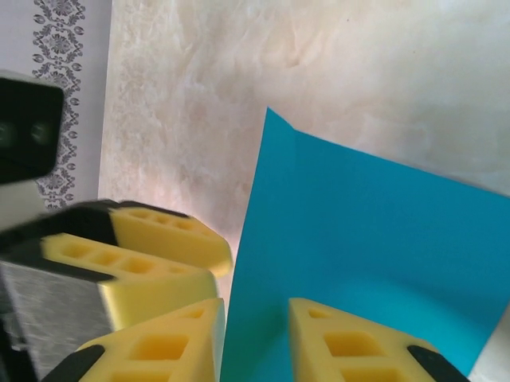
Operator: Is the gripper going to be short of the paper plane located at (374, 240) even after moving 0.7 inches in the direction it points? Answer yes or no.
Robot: Yes
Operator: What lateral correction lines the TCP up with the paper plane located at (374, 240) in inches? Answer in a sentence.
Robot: Laterally, the paper plane located at (374, 240) lies away from the gripper tips by 1.8 inches to the right.
